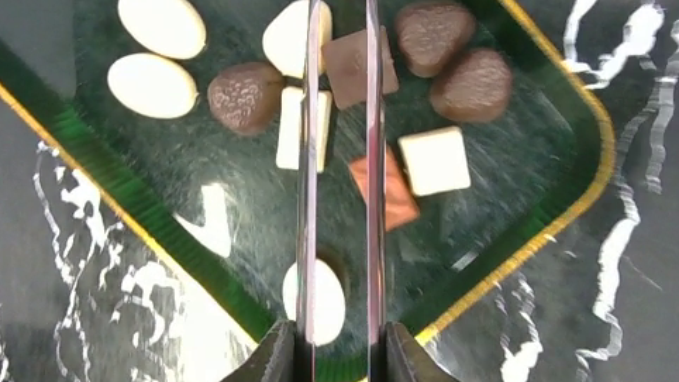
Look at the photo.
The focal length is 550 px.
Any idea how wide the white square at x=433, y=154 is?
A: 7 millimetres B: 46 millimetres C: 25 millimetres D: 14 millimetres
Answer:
C
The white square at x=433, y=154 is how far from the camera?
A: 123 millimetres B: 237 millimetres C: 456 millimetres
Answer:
B
